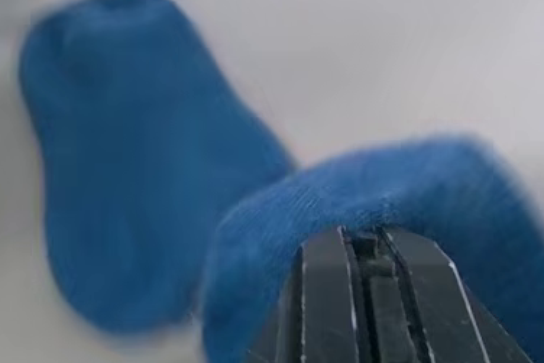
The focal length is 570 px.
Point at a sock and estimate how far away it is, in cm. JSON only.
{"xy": [113, 41], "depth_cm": 23.2}
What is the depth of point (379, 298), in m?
0.069
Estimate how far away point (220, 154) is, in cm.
19.6
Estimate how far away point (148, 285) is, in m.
0.169
